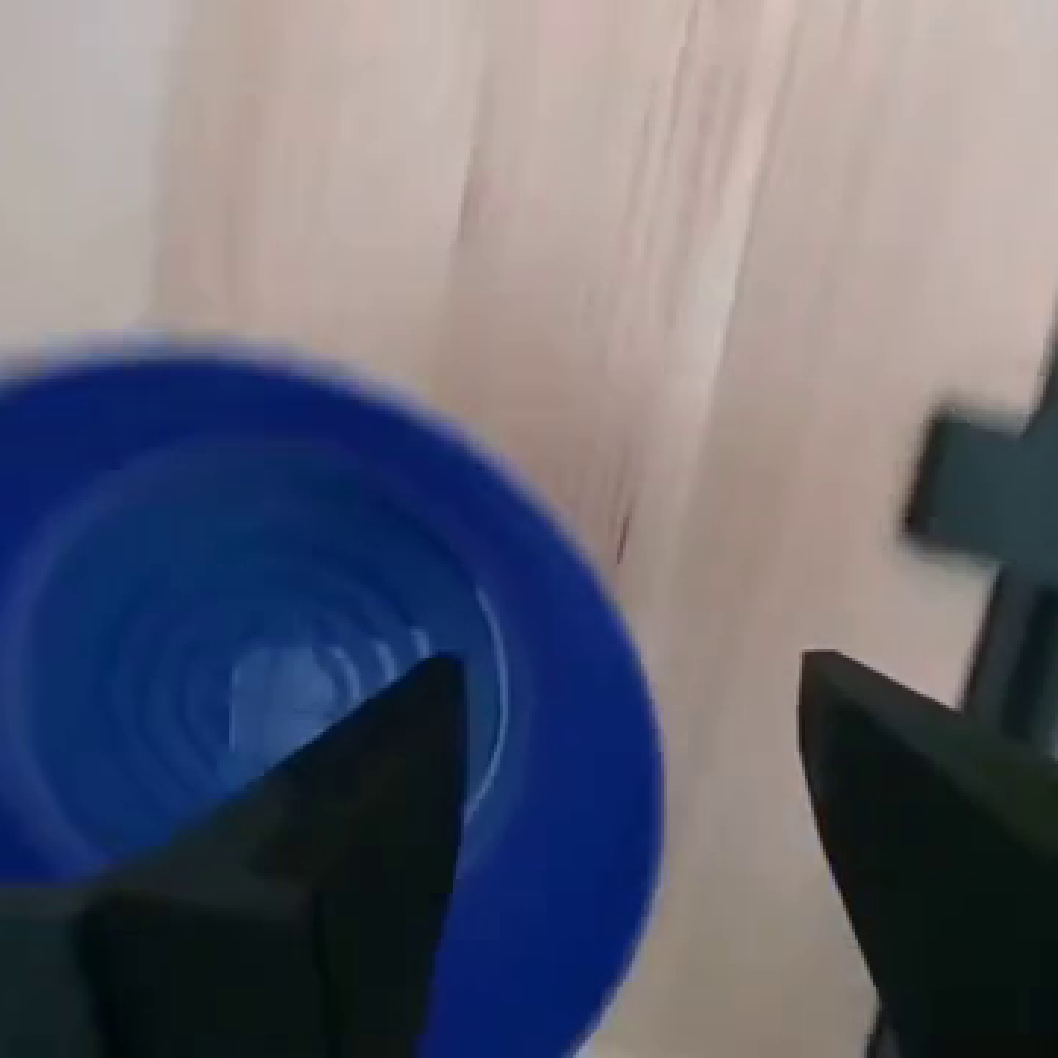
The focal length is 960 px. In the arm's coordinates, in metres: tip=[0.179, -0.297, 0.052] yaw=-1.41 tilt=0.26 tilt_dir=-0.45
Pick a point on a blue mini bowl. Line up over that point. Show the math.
Blue mini bowl: pixel (130, 568)
Where the gripper would land: (562, 604)
Error right in the picture: about -0.073 m
Error up in the picture: about 0.008 m
Picture right, in the arm's axes = (cos(yaw), sin(yaw)) = (cos(-1.41), sin(-1.41)) = (0.160, -0.987)
Picture up, in the arm's axes = (-sin(yaw), cos(yaw)) = (0.987, 0.160)
Move = error right * picture right + error up * picture up = -0.073 * (0.160, -0.987) + 0.008 * (0.987, 0.160) = (-0.004, 0.073) m
New position = tip + move = (0.179, -0.297) + (-0.004, 0.073) = (0.175, -0.224) m
Distance to move = sqrt((-0.004)^2 + 0.073^2) = 0.073 m
Lined up to begin with (within 0.02 m)? 0.073 >= 0.02, so no
